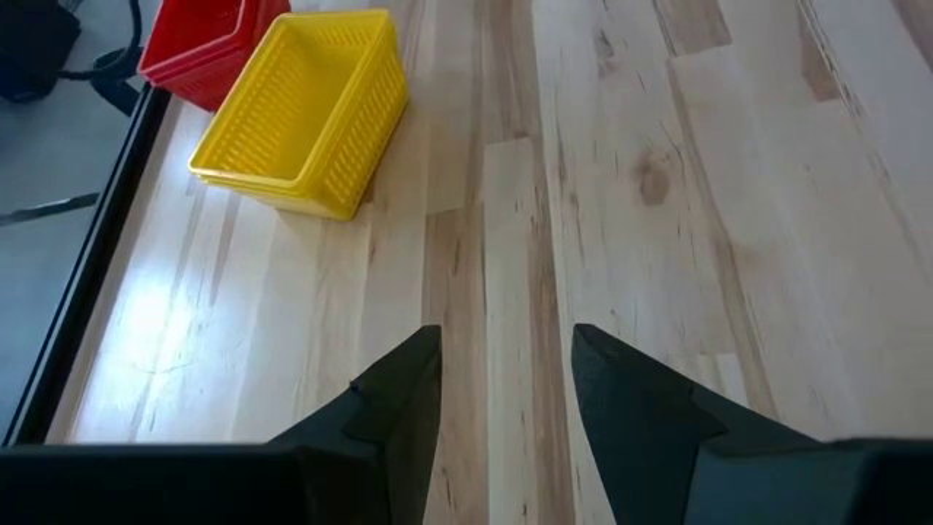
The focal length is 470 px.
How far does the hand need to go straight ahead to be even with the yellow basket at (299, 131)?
33.1cm
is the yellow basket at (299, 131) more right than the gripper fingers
no
